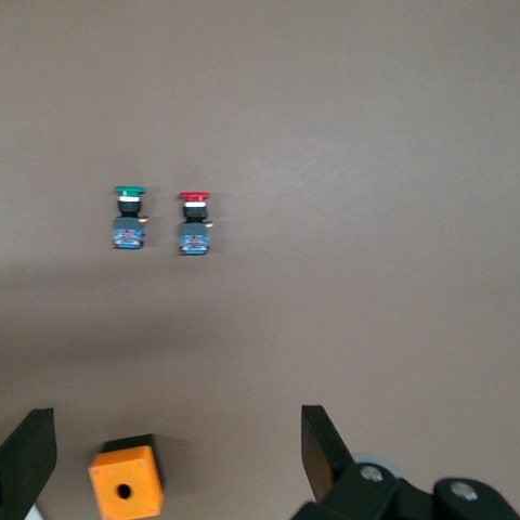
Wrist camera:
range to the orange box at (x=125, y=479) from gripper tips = 43.4cm.
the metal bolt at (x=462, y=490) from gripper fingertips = 9.8cm.
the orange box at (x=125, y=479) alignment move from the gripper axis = 8.9cm left, 25.8cm down.
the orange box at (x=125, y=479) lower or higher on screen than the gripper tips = Lower.
